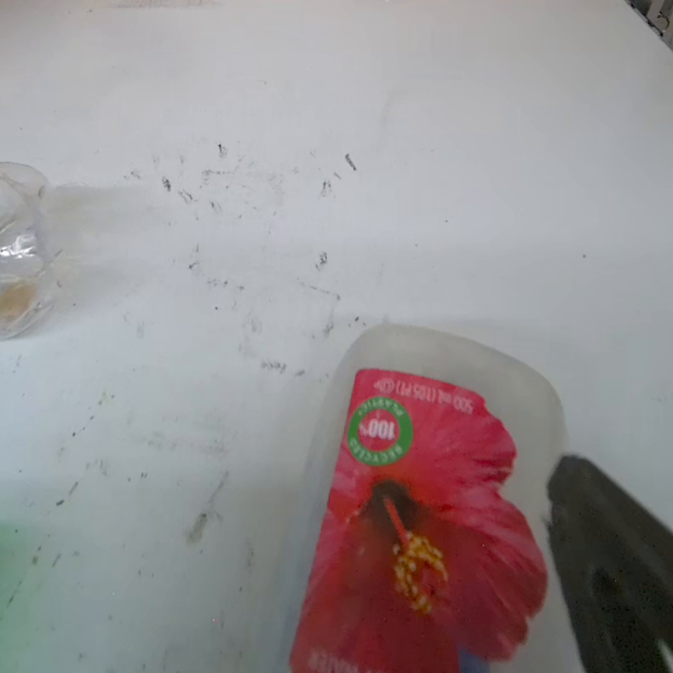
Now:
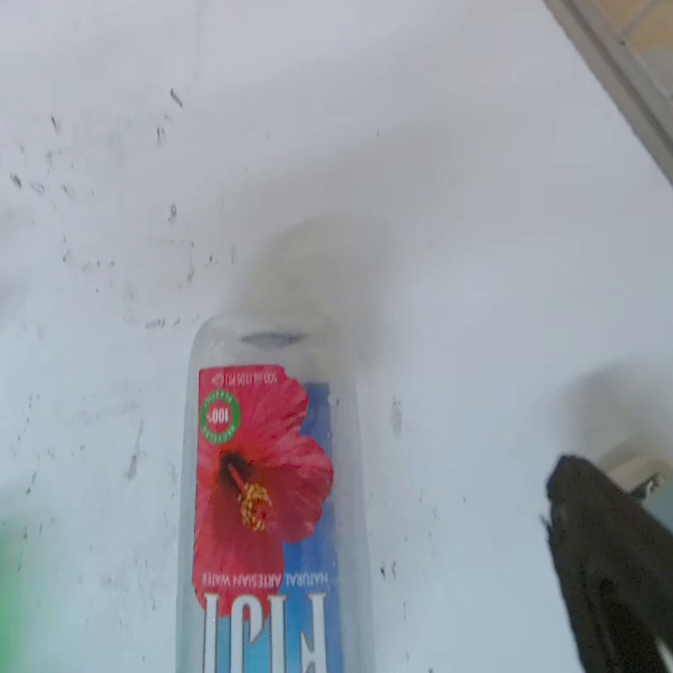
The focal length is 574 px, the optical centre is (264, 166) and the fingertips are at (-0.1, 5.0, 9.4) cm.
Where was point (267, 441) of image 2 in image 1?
[450, 485]
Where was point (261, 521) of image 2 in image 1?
[426, 598]
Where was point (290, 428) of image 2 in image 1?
[487, 480]
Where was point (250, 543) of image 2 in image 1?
[404, 627]
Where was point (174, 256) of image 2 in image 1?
[313, 303]
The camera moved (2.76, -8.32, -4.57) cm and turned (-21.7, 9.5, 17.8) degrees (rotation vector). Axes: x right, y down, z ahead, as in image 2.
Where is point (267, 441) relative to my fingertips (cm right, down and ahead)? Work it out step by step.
Match in image 1: (450, 485)
Lens distortion: small
Without the rotation = (450, 485) rotated by (21.7, -9.5, -17.8) degrees = (381, 189)
Shift in y = 189 − 441 = -252 px
Pixels from centre = 189 − 166 = 23 px
Depth = (focal length × move down − pixels from centre × move ahead) ÷ shift = (574 × (-8.32) − 23 × (-4.57)) ÷ (-252) = (-4775.68 − (-105.11)) ÷ (-252) = -4670.57 ÷ (-252) = 18.5 cm
Right of the camera ≈ 0.1 cm
Down from the camera ≈ 8.4 cm
Offset = (right, down, depth) − fingertips = (0.1, 8.4, 18.5) − (-0.1, 5.0, 9.4) = (0.2, 3.4, 9.1) cm
Between the fingers? no
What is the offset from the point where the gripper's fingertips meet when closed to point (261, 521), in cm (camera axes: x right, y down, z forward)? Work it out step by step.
Match in image 1: (426, 598)
Lens distortion: small
Without the rotation = (426, 598) rotated by (21.7, -9.5, -17.8) degrees = (380, 275)
Shift in y = 275 − 521 = -246 px
Pixels from centre = 275 − 166 = 109 px
Depth = (focal length × move down − pixels from centre × move ahead) ÷ shift = (574 × (-8.32) − 109 × (-4.57)) ÷ (-246) = (-4775.68 − (-498.13)) ÷ (-246) = -4277.55 ÷ (-246) = 17.4 cm
Right of the camera ≈ -0.1 cm
Down from the camera ≈ 10.1 cm
Offset = (right, down, depth) − fingertips = (-0.1, 10.1, 17.4) − (-0.1, 5.0, 9.4) = (0.0, 5.1, 8.0) cm
Between the fingers? no
